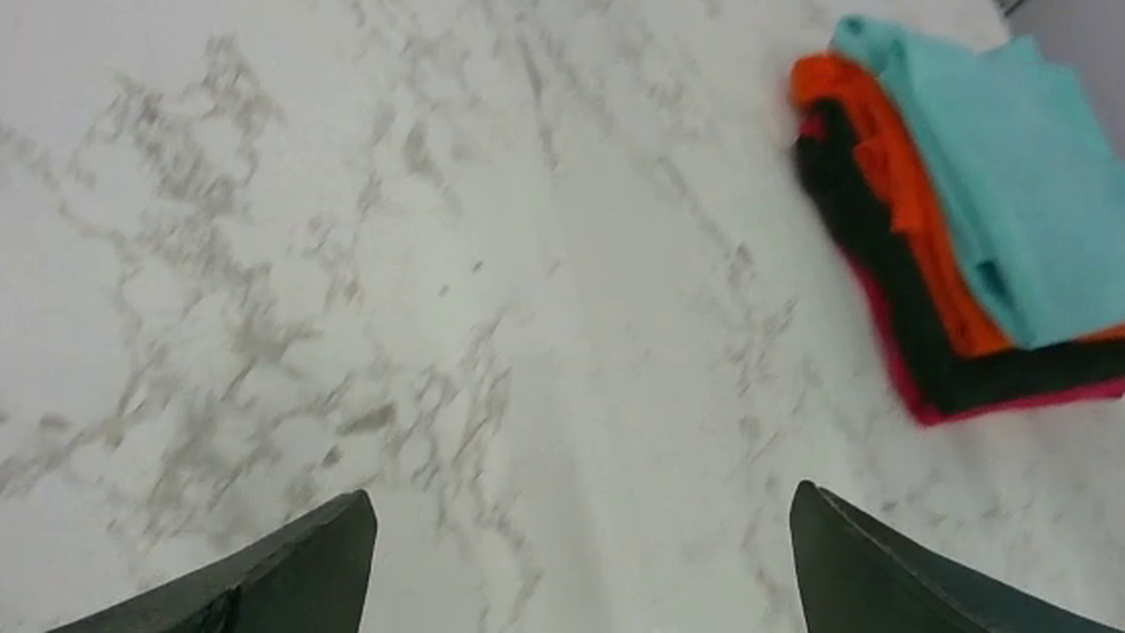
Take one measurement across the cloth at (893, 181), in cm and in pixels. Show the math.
Real span ≈ 21.3 cm
Endpoints: (812, 57), (1003, 349)
Span in the image = √((1003 − 812)² + (349 − 57)²) = 349 px
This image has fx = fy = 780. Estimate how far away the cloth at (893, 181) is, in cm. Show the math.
Depth = focal length × real span / span in the image = 780 × 21.3 / 349 = 47.6 cm
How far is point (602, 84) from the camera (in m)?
0.441
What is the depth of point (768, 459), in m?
0.401
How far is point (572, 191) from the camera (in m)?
0.404
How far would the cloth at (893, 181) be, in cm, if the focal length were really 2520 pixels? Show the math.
Depth = focal length × real span / span in the image = 2520 × 21.3 / 349 = 153.8 cm
